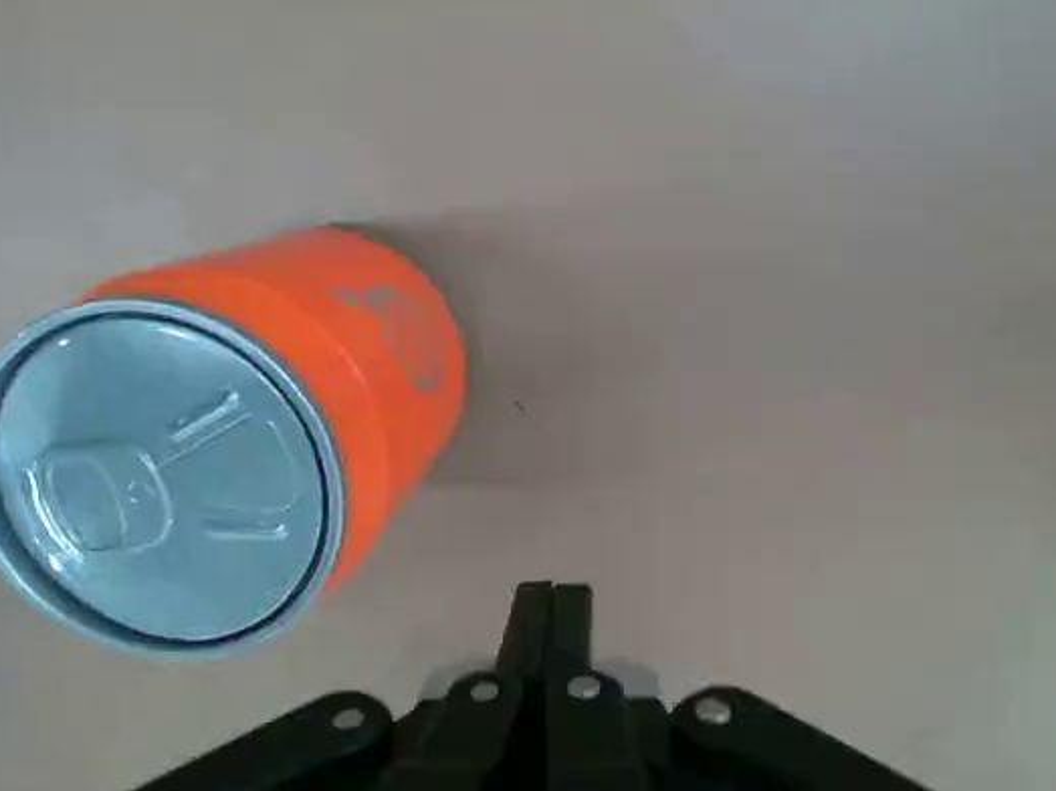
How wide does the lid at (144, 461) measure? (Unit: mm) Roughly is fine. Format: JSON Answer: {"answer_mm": 151}
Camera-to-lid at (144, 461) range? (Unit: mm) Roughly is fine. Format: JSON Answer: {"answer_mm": 324}
